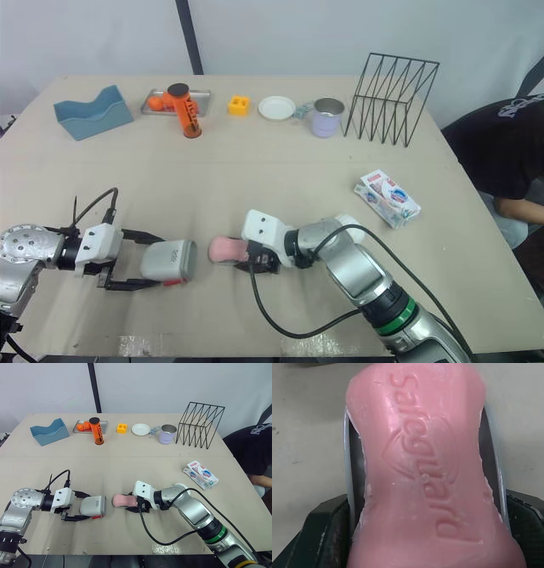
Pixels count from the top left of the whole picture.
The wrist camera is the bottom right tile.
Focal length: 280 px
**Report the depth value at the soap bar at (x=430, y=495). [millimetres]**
73 mm

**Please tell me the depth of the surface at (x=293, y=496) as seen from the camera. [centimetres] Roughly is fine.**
10 cm

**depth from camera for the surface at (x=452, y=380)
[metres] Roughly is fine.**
0.09 m

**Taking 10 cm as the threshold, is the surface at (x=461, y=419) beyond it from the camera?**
no

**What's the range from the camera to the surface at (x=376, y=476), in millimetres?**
80 mm

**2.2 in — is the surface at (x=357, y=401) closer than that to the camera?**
no

